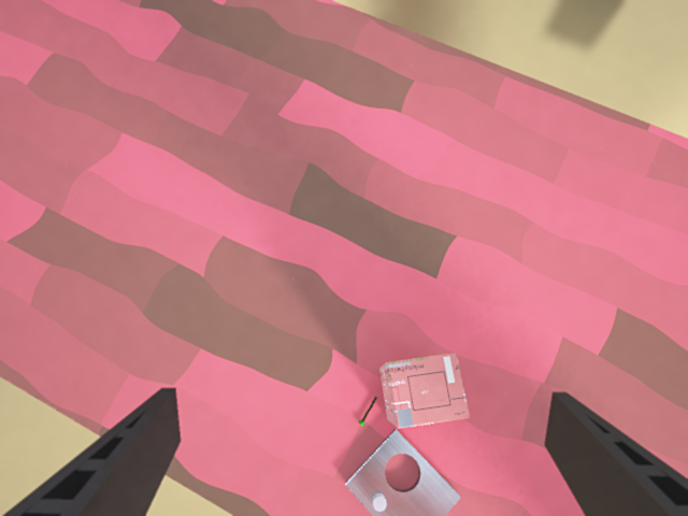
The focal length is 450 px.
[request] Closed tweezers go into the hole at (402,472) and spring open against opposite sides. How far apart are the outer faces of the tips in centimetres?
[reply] 2.9
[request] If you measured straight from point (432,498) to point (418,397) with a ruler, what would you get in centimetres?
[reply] 11.6
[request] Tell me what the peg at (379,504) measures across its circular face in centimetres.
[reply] 1.0
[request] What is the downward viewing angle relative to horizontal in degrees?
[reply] 74
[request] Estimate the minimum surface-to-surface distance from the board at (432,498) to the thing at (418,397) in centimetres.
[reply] 0.8
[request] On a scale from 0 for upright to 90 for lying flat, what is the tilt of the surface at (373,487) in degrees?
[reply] 89
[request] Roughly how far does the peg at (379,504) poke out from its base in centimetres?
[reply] 1.1
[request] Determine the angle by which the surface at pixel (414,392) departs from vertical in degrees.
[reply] 90
